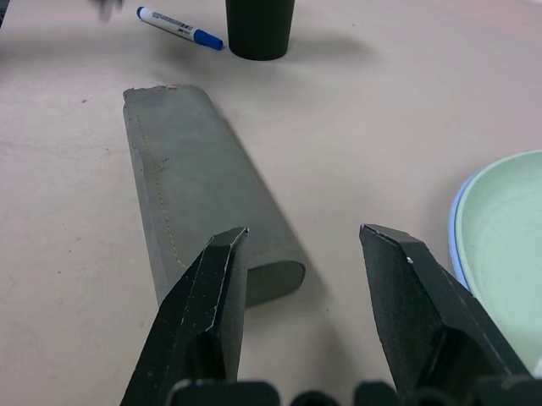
Along the camera's viewing axis, the spot at (163, 51) is 11.8 inches out.
Along the camera's viewing axis, the spot at (85, 311) is 5.4 inches out.
Along the camera's viewing axis, the spot at (98, 253) is 6.1 inches out.
Along the camera's viewing axis, the spot at (282, 377) is 4.9 inches out.
Along the camera's viewing axis, the spot at (246, 176) is 6.4 inches out.
Along the camera's viewing axis, the spot at (356, 197) is 7.4 inches out.
